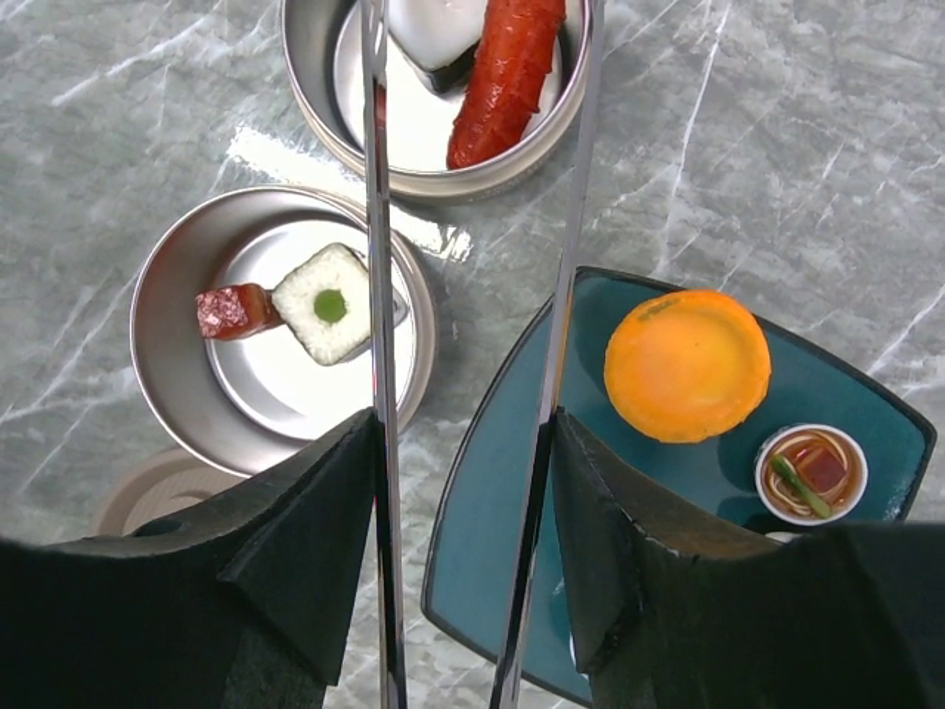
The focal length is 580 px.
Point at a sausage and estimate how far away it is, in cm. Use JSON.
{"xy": [520, 28], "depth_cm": 20.6}
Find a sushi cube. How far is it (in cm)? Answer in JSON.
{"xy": [322, 299], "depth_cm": 23.7}
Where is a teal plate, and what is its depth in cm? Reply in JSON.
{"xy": [815, 387], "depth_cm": 24.4}
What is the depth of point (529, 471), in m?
0.253
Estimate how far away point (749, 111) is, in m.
0.254
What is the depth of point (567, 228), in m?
0.259
